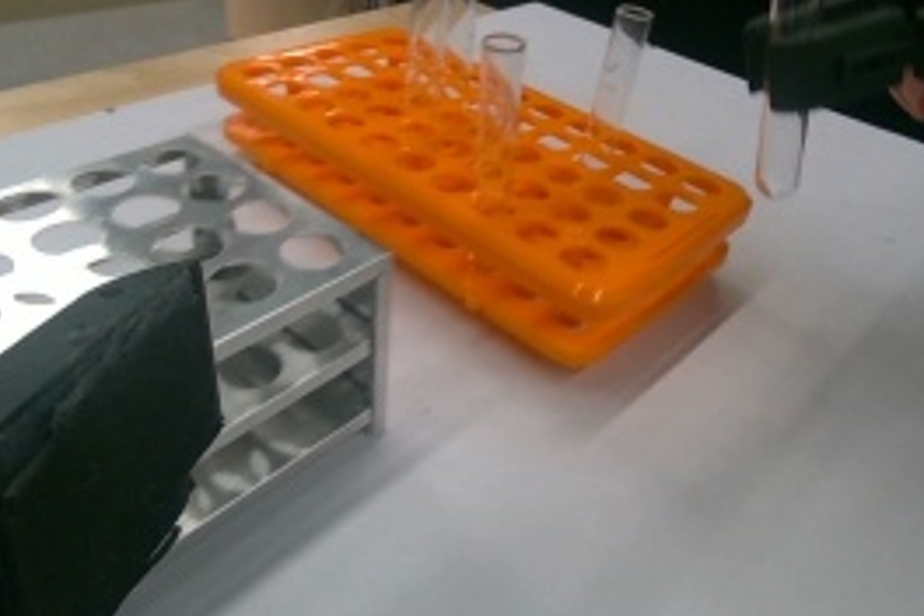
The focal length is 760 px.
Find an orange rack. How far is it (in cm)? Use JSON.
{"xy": [565, 264], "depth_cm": 27.4}
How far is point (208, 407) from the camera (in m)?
0.085
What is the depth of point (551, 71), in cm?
55.5
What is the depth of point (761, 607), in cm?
22.7
